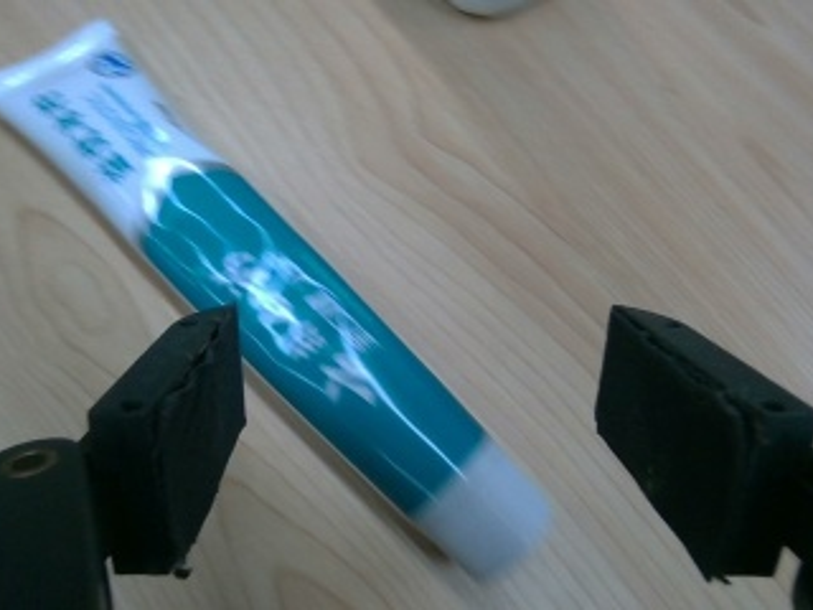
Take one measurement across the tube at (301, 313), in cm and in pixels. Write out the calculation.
Real size ≈ 20.0 cm
Opposite edges: (37, 56), (534, 540)
Size in pixels = √((534 - 37)² + (540 - 56)²) = 694 px
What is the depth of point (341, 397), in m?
0.136
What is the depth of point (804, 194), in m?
0.206
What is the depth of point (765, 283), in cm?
19.2
